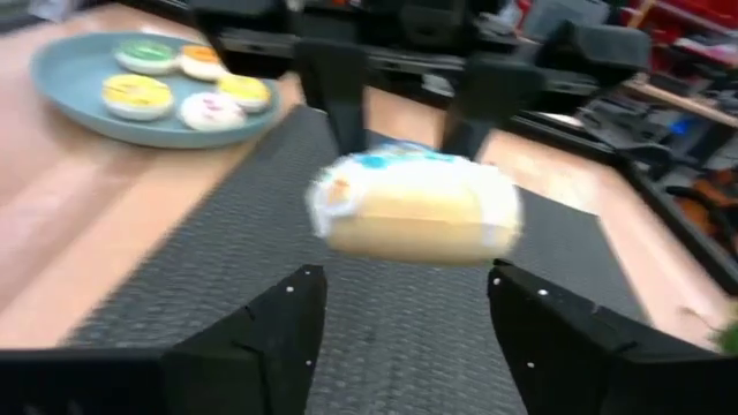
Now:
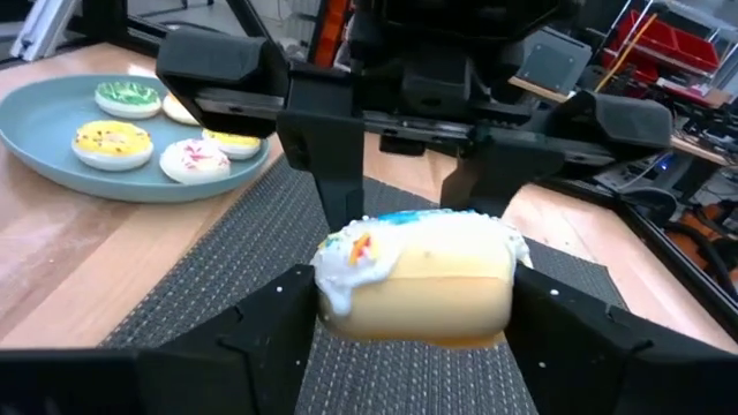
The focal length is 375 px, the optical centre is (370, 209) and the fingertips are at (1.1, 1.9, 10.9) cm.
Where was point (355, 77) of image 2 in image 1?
[362, 13]
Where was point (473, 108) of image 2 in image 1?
[464, 38]
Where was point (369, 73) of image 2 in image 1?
[375, 9]
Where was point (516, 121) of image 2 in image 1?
[505, 52]
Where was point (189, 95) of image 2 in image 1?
[215, 34]
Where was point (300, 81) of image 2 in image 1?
[312, 16]
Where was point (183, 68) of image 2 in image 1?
[215, 5]
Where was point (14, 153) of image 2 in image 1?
[53, 103]
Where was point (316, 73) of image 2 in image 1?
[328, 8]
